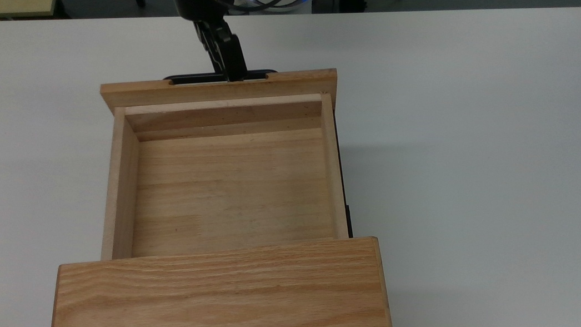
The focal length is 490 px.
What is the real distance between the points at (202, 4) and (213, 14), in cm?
1.8
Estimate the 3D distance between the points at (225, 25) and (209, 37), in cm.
3.1
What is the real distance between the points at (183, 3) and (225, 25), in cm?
5.6
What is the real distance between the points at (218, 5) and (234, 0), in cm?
2.9
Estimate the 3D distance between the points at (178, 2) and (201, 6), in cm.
3.2
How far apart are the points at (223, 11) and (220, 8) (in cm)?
0.6
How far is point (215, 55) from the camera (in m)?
0.656
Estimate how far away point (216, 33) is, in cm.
63.1
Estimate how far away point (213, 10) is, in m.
0.613
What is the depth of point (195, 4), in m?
0.605
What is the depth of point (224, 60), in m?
0.632
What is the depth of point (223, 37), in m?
0.620
